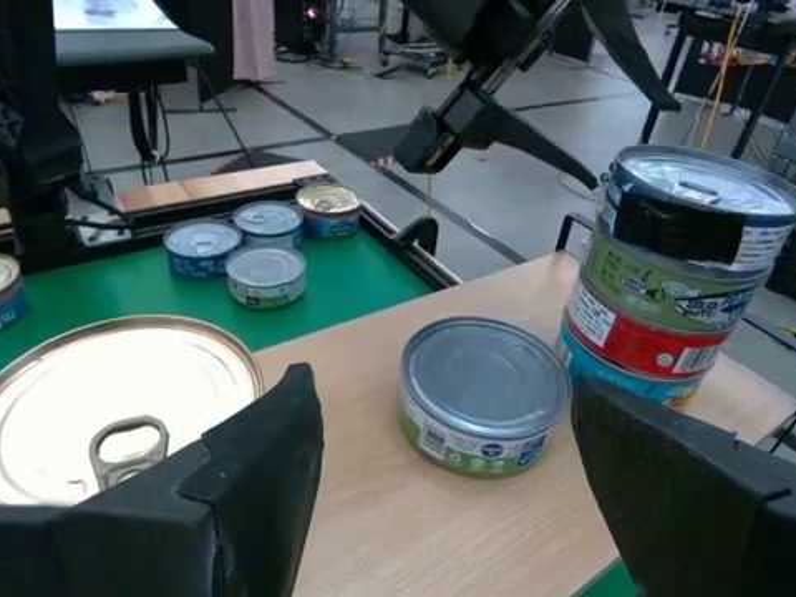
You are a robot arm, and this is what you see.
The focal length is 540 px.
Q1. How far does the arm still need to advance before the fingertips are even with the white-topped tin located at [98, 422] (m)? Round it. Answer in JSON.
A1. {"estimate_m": 0.04}

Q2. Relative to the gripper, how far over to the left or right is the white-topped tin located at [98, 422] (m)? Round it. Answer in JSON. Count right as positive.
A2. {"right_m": -0.10}

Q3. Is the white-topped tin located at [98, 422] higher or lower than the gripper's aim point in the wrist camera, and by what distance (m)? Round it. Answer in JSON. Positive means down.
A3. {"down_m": 0.04}

